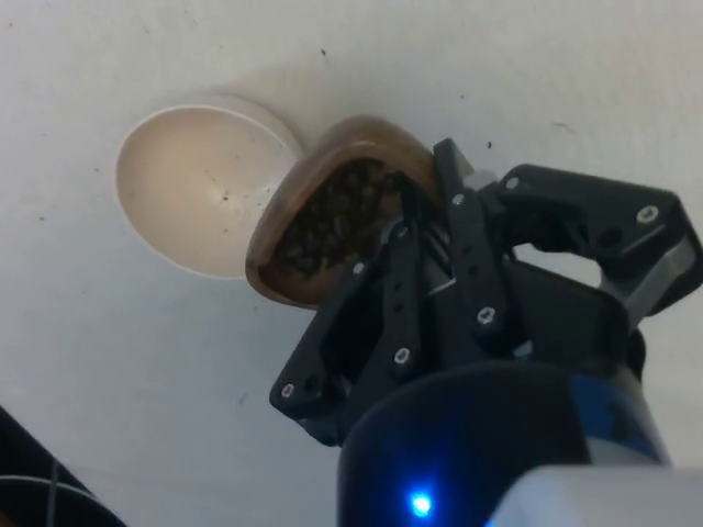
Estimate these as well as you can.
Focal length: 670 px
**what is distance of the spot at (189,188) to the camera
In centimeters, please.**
Approx. 43.7 cm.

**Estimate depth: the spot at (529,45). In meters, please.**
Approx. 0.369 m.

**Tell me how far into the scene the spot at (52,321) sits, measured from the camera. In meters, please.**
Approx. 0.546 m.

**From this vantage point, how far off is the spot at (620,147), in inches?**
Approx. 15.8 in.

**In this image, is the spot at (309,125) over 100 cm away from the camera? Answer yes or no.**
No.

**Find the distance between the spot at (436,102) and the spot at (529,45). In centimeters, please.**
Approx. 5.9 cm.

